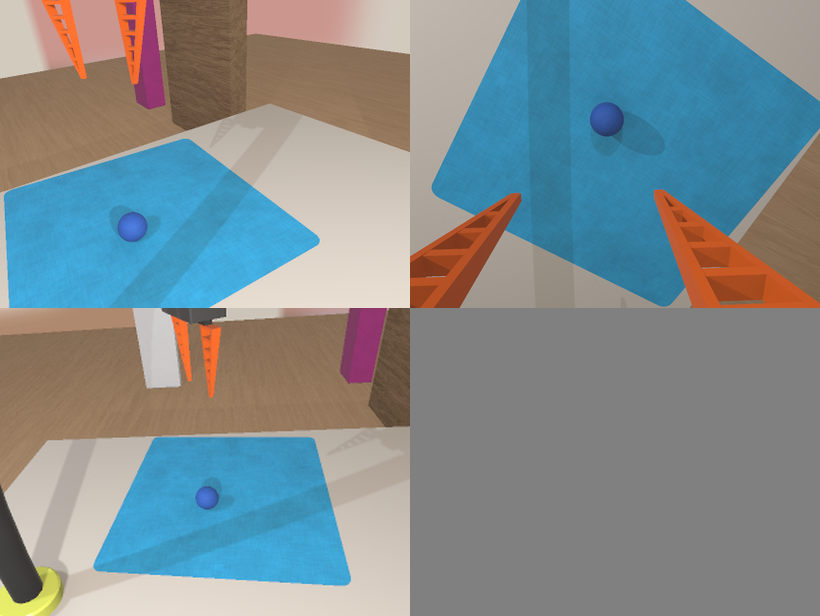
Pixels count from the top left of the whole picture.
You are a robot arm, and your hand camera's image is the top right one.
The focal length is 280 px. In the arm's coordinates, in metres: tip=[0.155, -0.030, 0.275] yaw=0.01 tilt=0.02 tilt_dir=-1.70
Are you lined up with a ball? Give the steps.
Ball: pixel (607, 119)
Where the gripper would land: (597, 121)
Error right in the image ≈ 0.010 m
Error up in the image ≈ 0.003 m
Image right, in the arm's axes = (cos(yaw), sin(yaw)) = (cos(0.01), sin(0.01)) = (1.000, 0.010)
Image up, in the arm's axes = (-sin(yaw), cos(yaw)) = (-0.010, 1.000)
Move = error right × image right + error up × image up = 0.010 × (1.000, 0.010) + 0.003 × (-0.010, 1.000) = (0.010, 0.003) m
New position = tip + move = (0.155, -0.030) + (0.010, 0.003) = (0.165, -0.027) m
Length of the move = √(0.010² + 0.003²) = 0.010 m
Lined up (within 0.02 m)? 0.010 < 0.02, so yes
